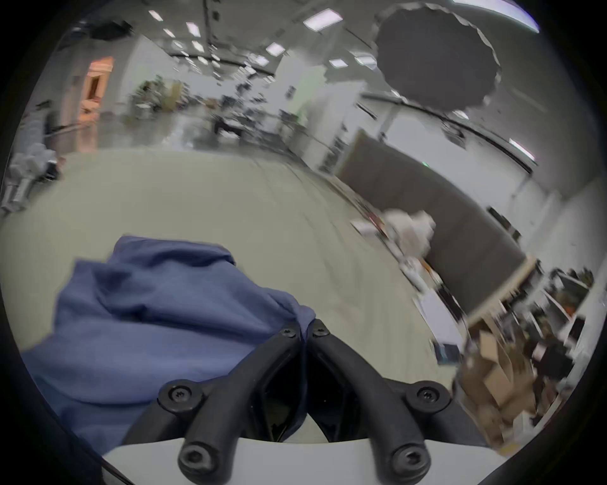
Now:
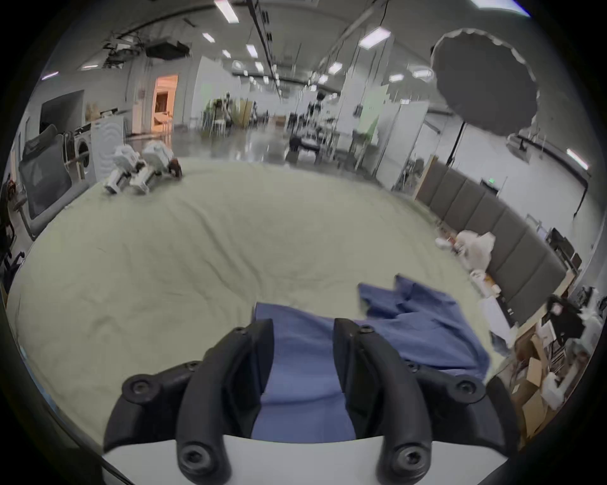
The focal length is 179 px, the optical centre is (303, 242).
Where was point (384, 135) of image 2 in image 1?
[315, 116]
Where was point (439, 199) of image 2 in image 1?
[364, 177]
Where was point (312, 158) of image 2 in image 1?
[235, 140]
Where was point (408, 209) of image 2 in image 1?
[325, 190]
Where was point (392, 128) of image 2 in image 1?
[324, 109]
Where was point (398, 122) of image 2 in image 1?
[330, 103]
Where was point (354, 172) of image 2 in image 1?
[279, 154]
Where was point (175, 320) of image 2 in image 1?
out of view
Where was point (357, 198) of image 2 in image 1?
[248, 177]
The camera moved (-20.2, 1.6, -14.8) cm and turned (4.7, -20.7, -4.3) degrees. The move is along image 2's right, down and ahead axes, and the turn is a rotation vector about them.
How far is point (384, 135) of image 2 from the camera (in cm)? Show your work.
Same point in image 1: (315, 116)
Lens distortion: too large to triangulate
Depth by eye ≈ 299.5 cm
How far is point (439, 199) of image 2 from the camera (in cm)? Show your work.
Same point in image 1: (364, 177)
Lens distortion: too large to triangulate
Depth by eye ≈ 92.0 cm
